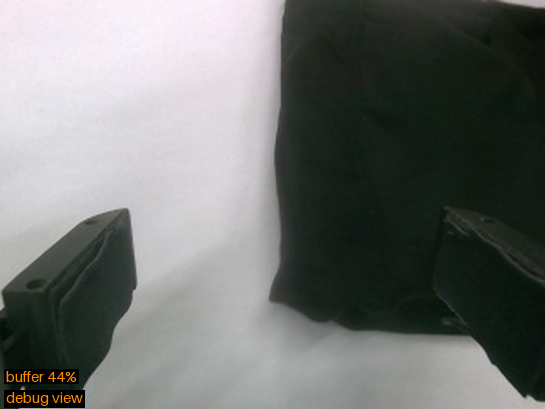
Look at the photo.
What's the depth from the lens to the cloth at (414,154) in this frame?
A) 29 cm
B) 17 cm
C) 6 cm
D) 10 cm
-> B
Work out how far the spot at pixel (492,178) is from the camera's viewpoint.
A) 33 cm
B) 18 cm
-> B
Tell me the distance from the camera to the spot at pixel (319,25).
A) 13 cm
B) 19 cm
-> B
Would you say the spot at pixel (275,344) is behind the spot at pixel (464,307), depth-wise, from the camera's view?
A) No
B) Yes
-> B
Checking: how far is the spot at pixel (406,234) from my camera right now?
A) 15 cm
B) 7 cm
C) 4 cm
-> A
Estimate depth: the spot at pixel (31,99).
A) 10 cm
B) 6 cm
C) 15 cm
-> C
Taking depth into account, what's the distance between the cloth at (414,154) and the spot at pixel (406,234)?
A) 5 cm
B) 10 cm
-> A
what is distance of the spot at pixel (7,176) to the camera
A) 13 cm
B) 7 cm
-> A
